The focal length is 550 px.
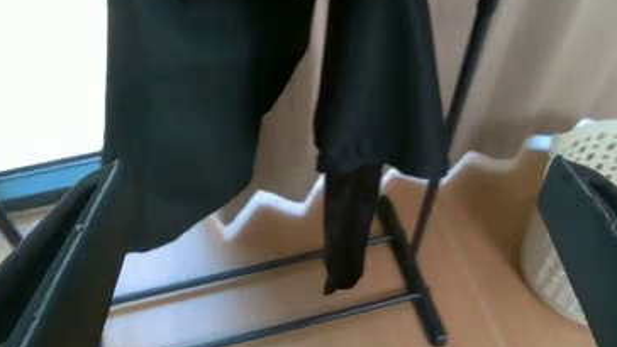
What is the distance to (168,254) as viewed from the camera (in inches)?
53.53

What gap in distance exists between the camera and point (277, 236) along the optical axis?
55.11 inches

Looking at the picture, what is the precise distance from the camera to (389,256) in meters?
1.359

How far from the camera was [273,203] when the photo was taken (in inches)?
57.71

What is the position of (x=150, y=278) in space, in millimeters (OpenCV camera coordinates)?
(-386, 256, 1323)

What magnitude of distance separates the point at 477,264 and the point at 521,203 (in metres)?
0.239

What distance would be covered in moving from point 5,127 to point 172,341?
668 millimetres

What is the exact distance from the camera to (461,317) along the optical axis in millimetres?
1254

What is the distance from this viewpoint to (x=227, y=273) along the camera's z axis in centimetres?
132.0

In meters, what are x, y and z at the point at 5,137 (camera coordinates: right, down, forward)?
(-0.759, -0.089, 1.367)

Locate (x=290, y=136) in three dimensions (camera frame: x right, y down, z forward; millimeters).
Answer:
(-40, -83, 1236)

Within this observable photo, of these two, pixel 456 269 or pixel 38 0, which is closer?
pixel 38 0

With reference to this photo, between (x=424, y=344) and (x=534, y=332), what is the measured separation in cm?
25.3

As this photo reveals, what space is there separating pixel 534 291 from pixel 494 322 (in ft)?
0.444

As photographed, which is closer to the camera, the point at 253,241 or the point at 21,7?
the point at 21,7

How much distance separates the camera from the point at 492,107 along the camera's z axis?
51.34 inches

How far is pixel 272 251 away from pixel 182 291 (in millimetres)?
239

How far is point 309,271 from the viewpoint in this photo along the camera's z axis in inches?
52.49

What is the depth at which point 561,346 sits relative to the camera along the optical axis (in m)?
1.207

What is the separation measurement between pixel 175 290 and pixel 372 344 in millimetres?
477

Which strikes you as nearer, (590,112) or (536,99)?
(536,99)
